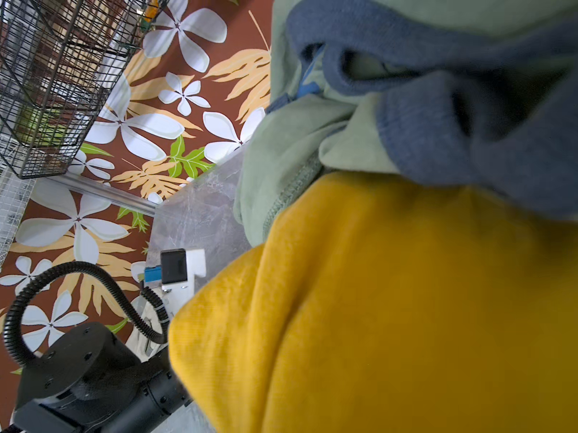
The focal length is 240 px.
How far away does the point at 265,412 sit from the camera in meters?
0.063

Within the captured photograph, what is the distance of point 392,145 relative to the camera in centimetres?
7.0

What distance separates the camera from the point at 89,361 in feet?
0.573

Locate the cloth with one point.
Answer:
(395, 318)

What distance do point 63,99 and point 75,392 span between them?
21.50 inches

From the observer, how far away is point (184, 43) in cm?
39.3

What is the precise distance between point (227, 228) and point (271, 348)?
47.2 cm

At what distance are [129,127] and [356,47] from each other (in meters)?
0.627

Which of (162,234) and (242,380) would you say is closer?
(242,380)

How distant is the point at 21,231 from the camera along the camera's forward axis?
581 millimetres

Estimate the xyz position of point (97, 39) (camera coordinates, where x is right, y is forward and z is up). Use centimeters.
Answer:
(-31.3, 37.2, 27.0)

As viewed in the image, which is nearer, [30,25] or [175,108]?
[30,25]

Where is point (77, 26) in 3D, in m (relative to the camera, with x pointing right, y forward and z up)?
(-0.328, 0.350, 0.274)

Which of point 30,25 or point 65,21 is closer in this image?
point 30,25

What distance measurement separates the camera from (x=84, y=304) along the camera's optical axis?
64.8 centimetres

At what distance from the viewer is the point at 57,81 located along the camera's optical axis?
0.426 metres

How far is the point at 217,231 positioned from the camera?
0.545 meters

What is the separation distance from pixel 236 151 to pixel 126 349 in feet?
1.546
